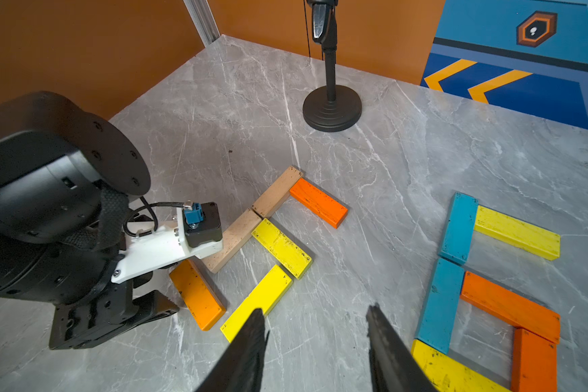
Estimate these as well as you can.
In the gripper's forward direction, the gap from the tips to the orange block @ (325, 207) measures 8.7 inches.
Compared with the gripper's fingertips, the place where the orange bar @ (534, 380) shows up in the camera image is lower.
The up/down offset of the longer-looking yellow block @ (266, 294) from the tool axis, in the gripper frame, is 5.5 inches down.
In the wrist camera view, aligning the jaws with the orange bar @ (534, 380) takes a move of 8.0 inches right and 6.1 inches down.
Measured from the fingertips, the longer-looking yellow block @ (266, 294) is 8.0 inches away.
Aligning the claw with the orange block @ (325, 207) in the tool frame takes 0.4 inches right and 3.1 inches down.
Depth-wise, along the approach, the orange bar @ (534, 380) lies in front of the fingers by 2.2 inches.
